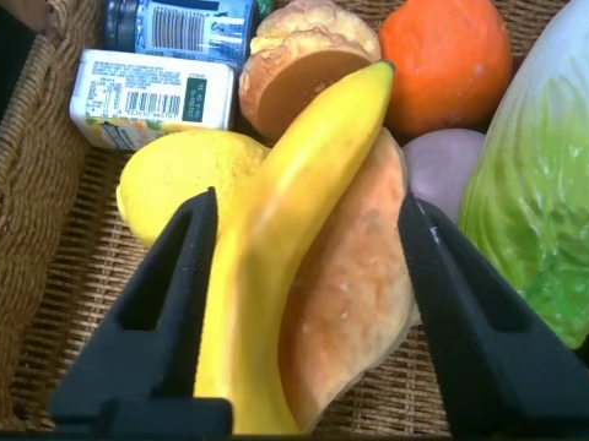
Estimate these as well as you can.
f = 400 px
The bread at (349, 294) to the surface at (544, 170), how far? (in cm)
8.4 cm.

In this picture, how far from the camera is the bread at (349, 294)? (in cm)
16.9 cm.

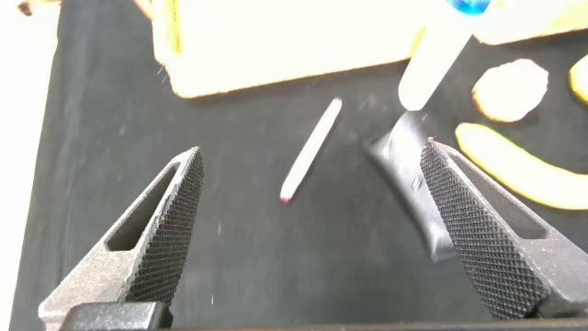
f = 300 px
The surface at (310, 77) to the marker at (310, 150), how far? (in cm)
12.7 cm.

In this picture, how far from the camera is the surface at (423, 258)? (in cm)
33.0 cm.

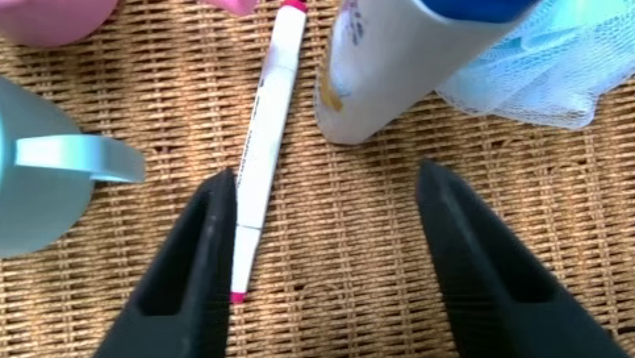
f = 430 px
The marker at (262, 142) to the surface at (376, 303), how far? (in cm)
10.3 cm.

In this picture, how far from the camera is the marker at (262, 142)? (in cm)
21.8 cm.

